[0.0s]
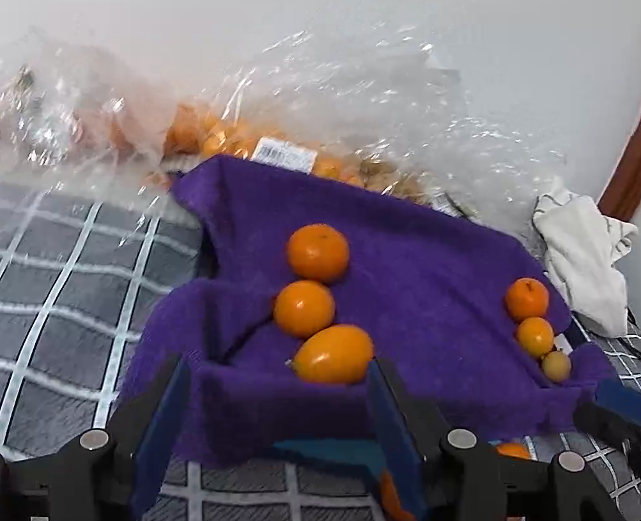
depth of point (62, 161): 23.0 centimeters
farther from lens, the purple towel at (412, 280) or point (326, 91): point (326, 91)
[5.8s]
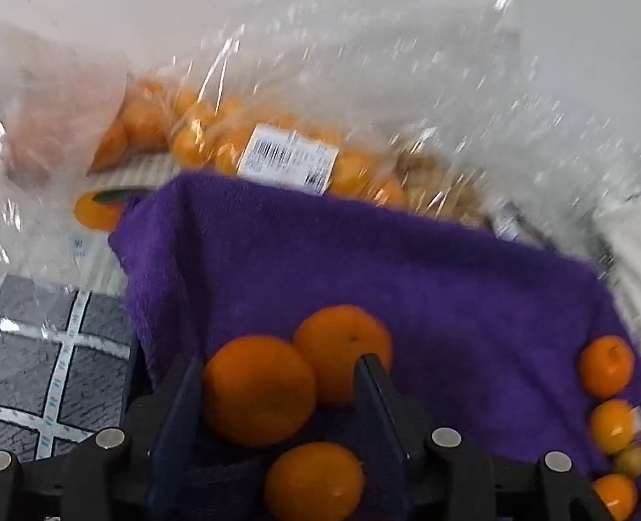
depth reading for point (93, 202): 19.6 centimeters
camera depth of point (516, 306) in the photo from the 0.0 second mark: 31.7 centimeters
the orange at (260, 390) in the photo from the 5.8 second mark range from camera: 11.9 centimeters
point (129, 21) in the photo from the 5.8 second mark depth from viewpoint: 24.9 centimeters
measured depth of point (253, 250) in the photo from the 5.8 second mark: 19.4 centimeters
